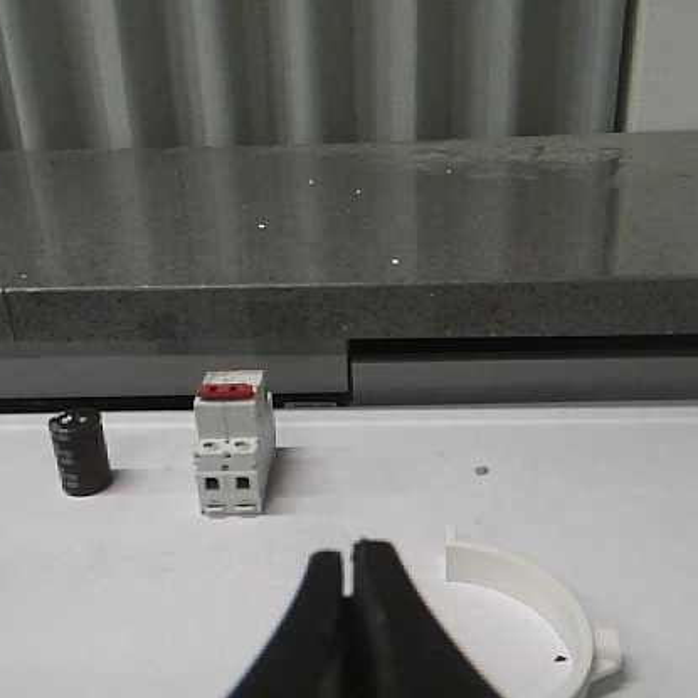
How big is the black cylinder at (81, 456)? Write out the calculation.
True size ≈ 5.3 cm
Endpoints: (72, 409), (89, 495)
Size in the image = sqrt((89 - 72)^2 + (495 - 409)^2) = 88 px
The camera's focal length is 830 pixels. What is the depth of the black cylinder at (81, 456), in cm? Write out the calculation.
Depth = focal length * true size / size in the image = 830 * 5.3 / 88 = 50.0 cm
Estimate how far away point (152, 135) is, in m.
1.112
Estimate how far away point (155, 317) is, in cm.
56.2
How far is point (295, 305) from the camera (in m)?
0.557
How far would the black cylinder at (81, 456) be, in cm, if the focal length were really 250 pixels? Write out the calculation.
Depth = focal length * true size / size in the image = 250 * 5.3 / 88 = 15.1 cm
